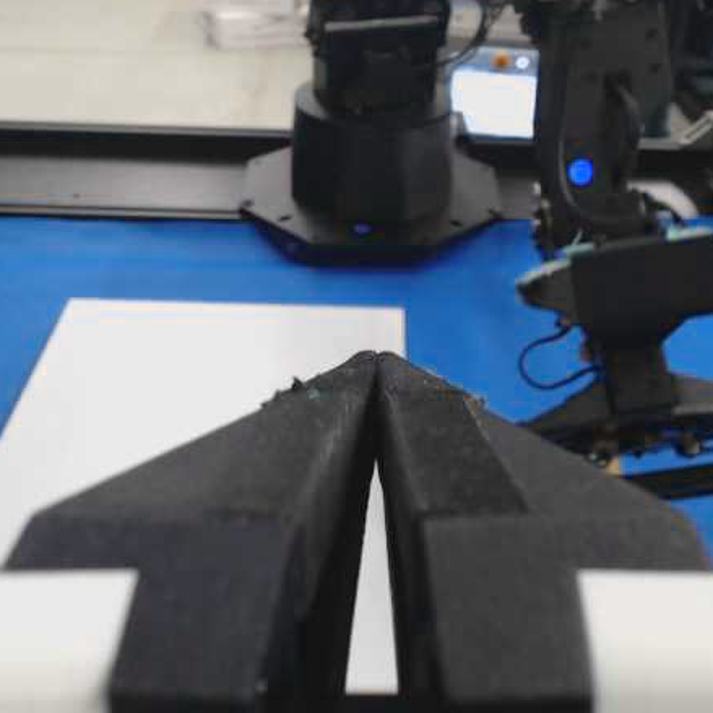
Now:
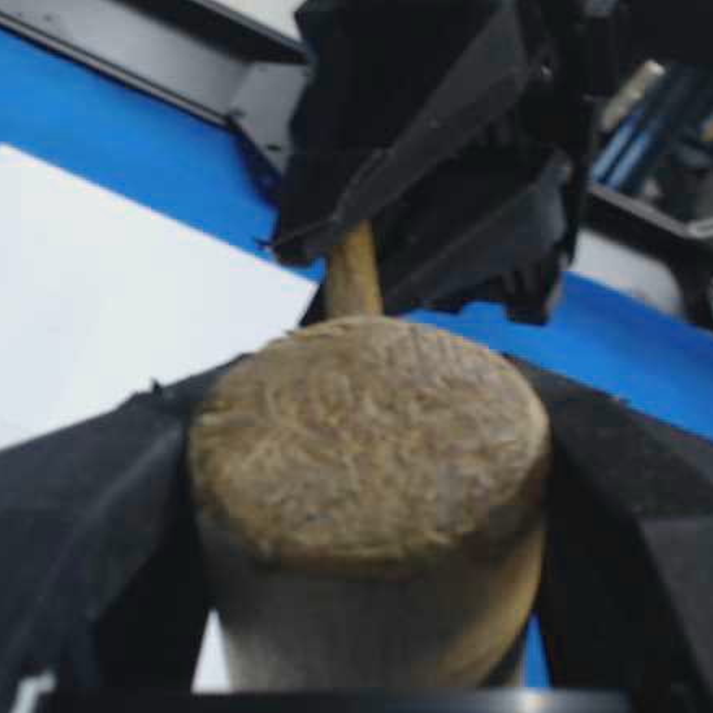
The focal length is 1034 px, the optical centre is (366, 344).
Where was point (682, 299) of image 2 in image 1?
[692, 201]
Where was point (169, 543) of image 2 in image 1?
on the gripper
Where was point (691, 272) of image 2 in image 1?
[695, 175]
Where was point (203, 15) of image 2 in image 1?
[197, 142]
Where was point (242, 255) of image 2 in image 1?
[286, 308]
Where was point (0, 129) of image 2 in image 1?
[66, 289]
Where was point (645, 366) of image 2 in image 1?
hidden
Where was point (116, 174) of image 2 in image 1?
[167, 287]
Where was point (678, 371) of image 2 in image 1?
hidden
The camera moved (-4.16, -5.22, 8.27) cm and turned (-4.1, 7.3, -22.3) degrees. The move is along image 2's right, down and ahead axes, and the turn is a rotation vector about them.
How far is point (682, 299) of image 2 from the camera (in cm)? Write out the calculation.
Match in image 1: (692, 201)
Lens distortion: small
With the camera's turn undone = (692, 201) rotated by (4.1, -7.3, 22.3) degrees = (600, 239)
Shift in x = 600 - 682 = -82 px
Pixels from centre = 600 - 366 = 234 px
Depth = (focal length * move right - pixels from centre * move ahead) / shift = (1034 * (-4.16) - 234 * 8.27) / (-82) = (-4301.44 - 1935.18) / (-82) = -6236.62 / (-82) = 76.1 cm
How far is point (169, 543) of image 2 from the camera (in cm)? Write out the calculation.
Match in image 1: it moves with the camera, so can't triangulate
Depth by eye ~ 12.2 cm
